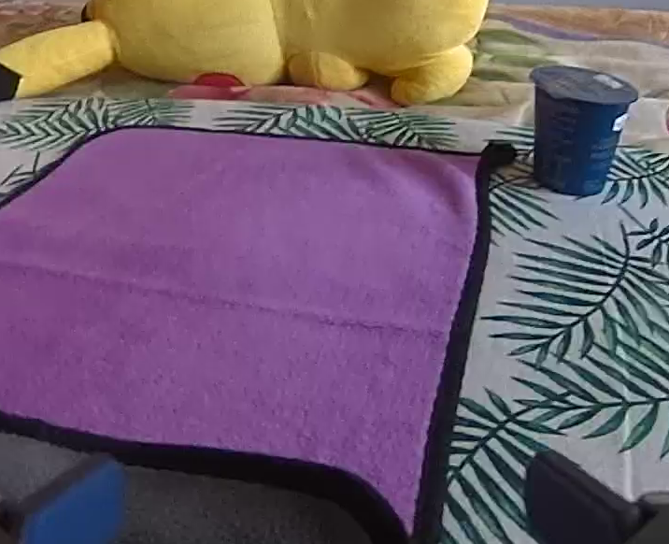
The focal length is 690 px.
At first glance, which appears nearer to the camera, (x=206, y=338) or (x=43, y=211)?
(x=206, y=338)

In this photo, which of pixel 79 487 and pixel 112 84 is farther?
pixel 112 84

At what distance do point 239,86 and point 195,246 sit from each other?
0.971 ft

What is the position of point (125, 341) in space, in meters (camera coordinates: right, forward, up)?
(-0.087, 0.280, -0.029)

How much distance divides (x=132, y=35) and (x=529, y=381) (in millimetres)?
482

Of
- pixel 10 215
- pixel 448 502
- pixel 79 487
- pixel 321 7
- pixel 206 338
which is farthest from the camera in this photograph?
pixel 321 7

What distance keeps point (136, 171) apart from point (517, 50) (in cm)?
44.3

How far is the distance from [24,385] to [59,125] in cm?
30.9

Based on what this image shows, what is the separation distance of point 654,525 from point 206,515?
0.451 ft

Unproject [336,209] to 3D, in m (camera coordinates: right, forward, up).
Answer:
(0.001, 0.372, 0.033)

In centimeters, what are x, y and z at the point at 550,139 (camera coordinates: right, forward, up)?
(12.6, 38.6, 7.8)

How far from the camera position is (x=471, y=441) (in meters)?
0.239

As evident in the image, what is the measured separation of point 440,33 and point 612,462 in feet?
1.399

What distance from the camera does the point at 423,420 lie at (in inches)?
9.63

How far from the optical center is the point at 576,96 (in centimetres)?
36.6

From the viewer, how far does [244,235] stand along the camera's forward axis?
1.144 feet

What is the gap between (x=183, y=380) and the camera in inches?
10.28

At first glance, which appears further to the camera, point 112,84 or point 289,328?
point 112,84

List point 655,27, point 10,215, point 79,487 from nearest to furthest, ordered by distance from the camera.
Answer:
point 79,487 → point 10,215 → point 655,27

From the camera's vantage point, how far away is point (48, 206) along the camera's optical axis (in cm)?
38.0

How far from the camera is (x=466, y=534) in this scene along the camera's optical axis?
0.676 feet

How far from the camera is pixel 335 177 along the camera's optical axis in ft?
1.323

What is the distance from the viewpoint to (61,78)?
57.6cm
